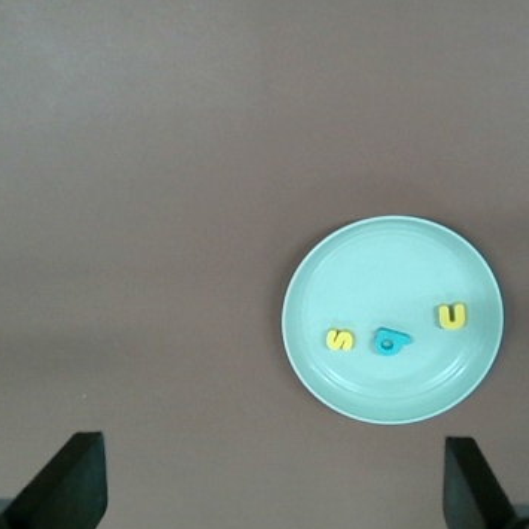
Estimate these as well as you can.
The range from the camera to the blue plate seen at (368, 292) is 53.4 cm.
The off-center distance of the blue plate seen at (368, 292) from the gripper centerline is 6.1 cm to the right.
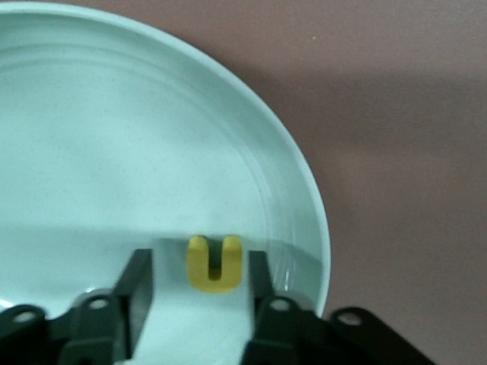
The range from the camera to the plate seen at (72, 138) is 15.5 cm.
The off-center distance of the plate seen at (72, 138) from the gripper centerline is 5.0 cm to the left.
